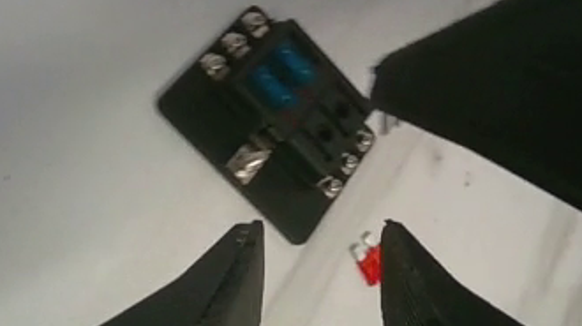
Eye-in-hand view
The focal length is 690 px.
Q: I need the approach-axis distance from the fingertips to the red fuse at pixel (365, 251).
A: ~83 mm
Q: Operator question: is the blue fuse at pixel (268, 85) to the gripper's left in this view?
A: Yes
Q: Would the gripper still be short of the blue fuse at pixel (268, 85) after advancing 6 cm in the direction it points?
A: Yes
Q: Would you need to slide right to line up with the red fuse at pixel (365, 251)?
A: Yes
